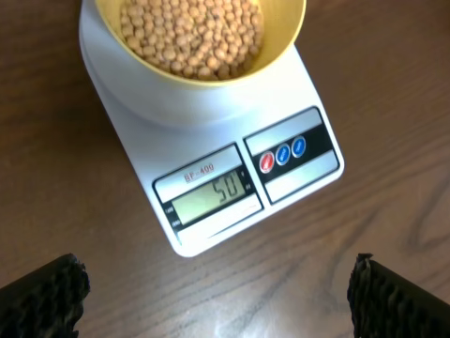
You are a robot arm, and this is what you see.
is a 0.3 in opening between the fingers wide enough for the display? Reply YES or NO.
NO
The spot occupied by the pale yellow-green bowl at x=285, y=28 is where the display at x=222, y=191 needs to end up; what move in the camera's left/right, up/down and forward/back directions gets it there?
1.5 in right, 4.1 in up, 1.4 in back
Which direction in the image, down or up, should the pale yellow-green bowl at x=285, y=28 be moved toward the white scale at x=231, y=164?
down
